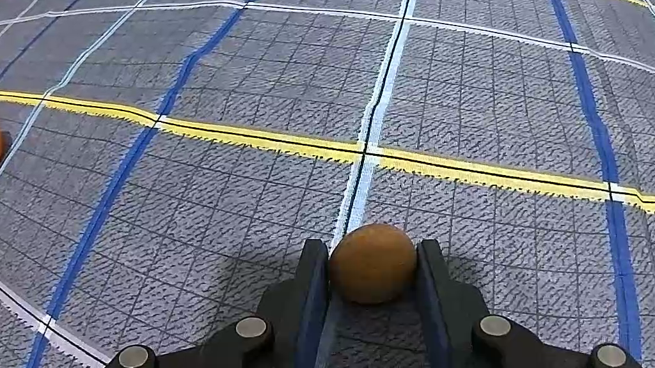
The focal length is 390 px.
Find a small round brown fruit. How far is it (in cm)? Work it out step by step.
Pixel: (373, 271)
Edges: (372, 223), (372, 305)
Size in pixels = 305 - 223 = 82 px
Actual size ≈ 2.4 cm
Distance = focal length × actual size / size in pixels = 390 × 2.4 / 82 = 11.4 cm
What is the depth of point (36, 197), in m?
0.141
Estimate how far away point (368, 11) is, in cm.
22.8
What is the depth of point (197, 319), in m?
0.113
